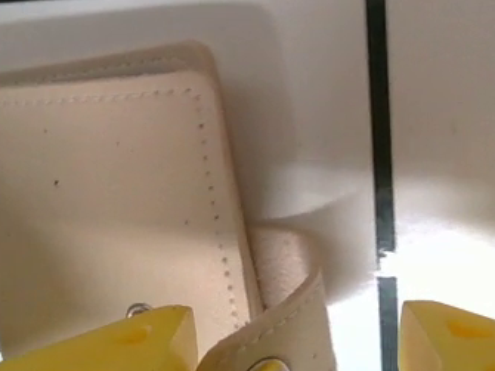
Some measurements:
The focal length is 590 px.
Say the depth of the card holder at <95, 186>. No need to be exact.
Answer:
118 mm.
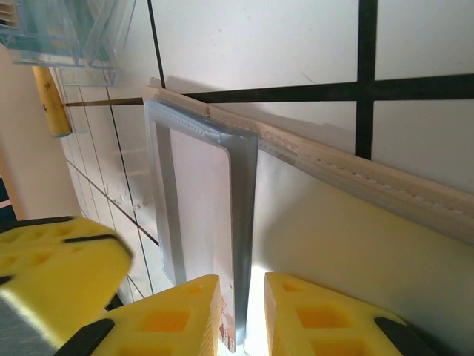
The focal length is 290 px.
Say the depth of the card at <200, 208>. No need to be exact.
Answer:
118 mm.
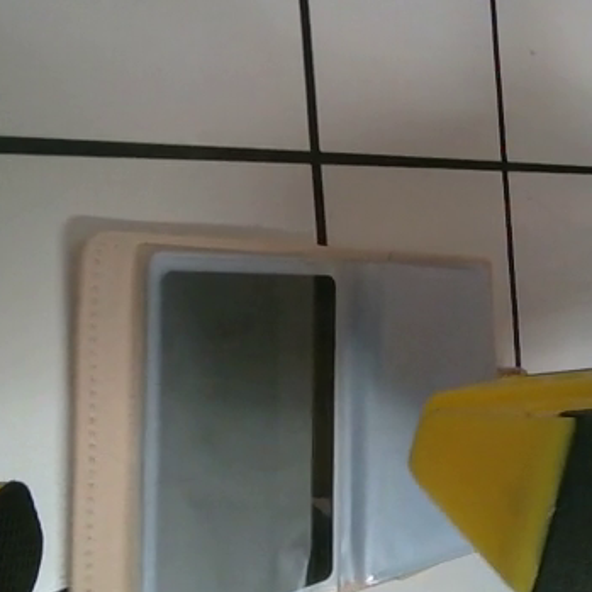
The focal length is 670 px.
Say the depth of the dark card at <240, 438>. No need to be exact.
Answer:
171 mm.
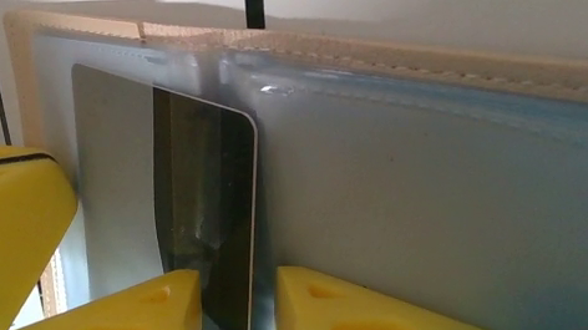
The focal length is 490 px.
Say the depth of the striped credit card at <206, 207>. No need to be exact.
Answer:
97 mm.
